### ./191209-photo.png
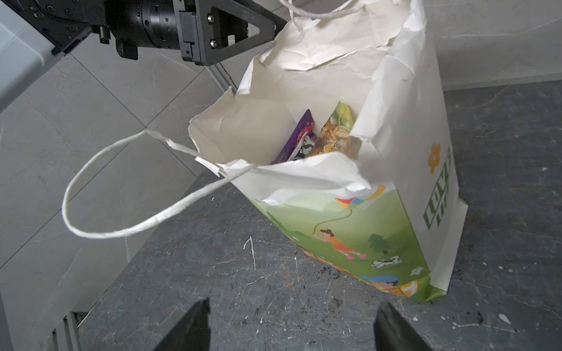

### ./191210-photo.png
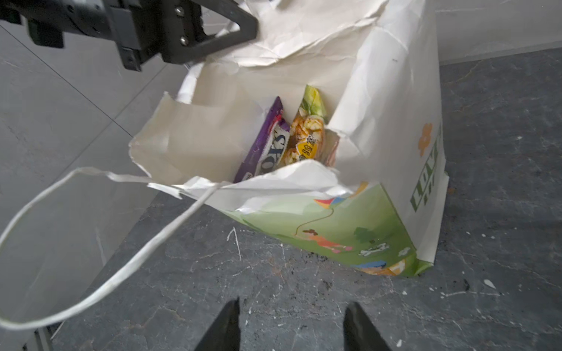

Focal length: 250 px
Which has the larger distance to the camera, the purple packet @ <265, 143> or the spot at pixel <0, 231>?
spot at pixel <0, 231>

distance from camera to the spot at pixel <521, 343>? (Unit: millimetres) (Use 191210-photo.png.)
202

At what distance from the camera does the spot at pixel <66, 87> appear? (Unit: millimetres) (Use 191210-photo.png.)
603

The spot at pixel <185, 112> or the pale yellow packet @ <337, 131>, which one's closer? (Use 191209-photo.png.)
pale yellow packet @ <337, 131>

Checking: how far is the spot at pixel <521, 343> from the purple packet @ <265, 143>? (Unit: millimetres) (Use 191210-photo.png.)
284

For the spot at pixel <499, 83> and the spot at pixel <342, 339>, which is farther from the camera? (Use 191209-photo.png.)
spot at pixel <499, 83>

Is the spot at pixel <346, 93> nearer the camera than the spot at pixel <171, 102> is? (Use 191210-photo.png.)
Yes.

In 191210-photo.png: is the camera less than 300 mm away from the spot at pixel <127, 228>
No.

